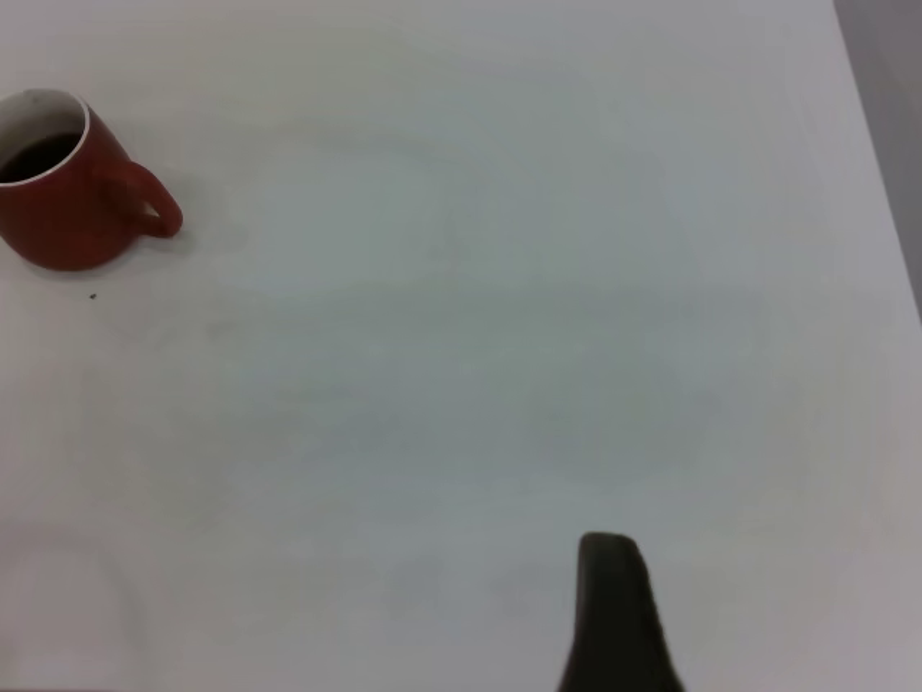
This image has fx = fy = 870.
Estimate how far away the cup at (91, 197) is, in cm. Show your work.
Actual span ~ 10.3 cm
Edges: (91, 110), (91, 267)
Span in pixels = 267 - 110 = 157 px
Distance from the camera = focal length * actual span / span in pixels = 870 * 10.3 / 157 = 57.1 cm
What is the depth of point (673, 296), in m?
0.56
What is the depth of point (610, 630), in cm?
9.8
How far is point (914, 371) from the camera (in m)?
0.53
